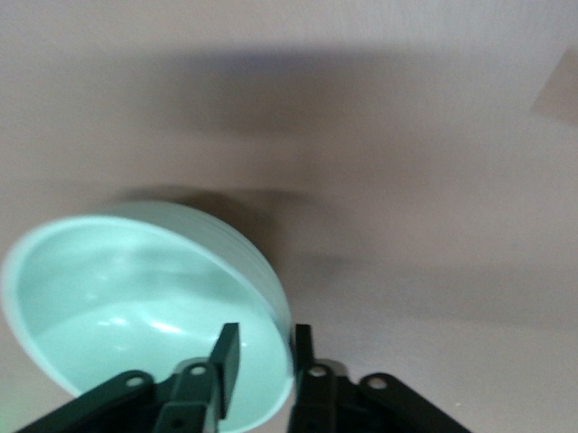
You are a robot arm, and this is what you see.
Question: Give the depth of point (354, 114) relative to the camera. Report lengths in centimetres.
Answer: 15.1 centimetres

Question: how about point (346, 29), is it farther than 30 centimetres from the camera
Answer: no

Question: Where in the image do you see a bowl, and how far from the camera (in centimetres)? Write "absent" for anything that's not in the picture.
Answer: (135, 298), 20.4 centimetres

